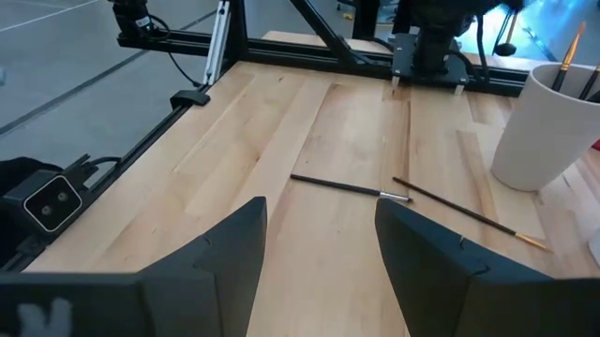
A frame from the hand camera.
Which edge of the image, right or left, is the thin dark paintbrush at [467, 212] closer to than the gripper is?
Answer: right
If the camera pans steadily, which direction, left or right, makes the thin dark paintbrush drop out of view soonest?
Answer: left
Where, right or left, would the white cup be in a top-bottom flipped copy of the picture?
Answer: right
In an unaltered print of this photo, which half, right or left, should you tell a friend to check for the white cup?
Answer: right
